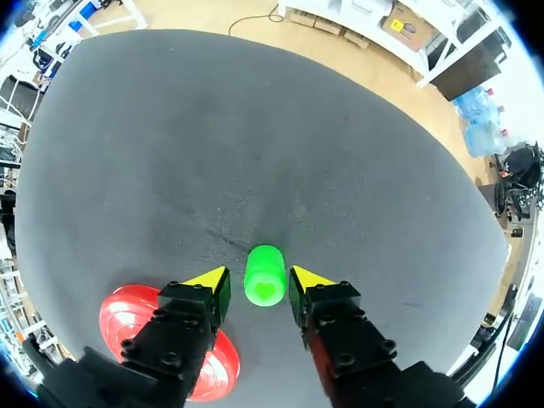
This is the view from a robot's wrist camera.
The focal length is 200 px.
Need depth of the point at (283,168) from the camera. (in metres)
~0.147m
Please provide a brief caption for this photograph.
Robot gripper over a grey tabletop
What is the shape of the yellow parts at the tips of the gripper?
Roughly triangular
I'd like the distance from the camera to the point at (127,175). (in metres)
~0.143m
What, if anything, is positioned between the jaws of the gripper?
A green cylindrical object is positioned between the jaws.
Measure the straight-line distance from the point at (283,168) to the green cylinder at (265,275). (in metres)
~0.082m
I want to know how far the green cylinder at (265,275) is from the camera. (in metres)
~0.099m
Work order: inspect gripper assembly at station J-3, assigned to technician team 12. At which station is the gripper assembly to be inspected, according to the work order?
Station J-3
